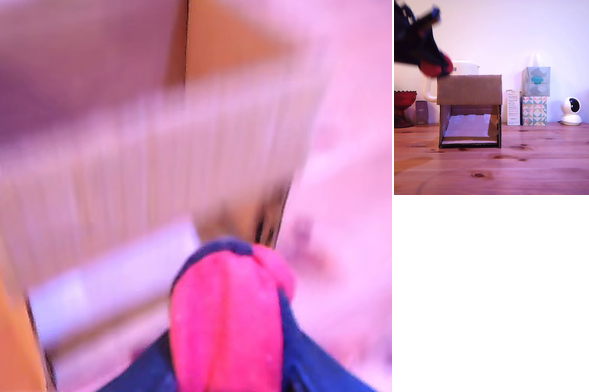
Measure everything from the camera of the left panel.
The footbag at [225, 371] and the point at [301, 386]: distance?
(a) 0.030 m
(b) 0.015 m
b

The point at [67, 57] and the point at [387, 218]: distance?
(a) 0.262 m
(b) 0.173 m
a

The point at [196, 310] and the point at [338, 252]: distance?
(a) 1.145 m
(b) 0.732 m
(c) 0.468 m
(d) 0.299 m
d

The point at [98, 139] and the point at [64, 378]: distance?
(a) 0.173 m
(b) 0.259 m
a

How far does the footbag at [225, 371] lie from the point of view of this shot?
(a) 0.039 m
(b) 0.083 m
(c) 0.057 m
b

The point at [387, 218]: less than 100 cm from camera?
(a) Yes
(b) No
a

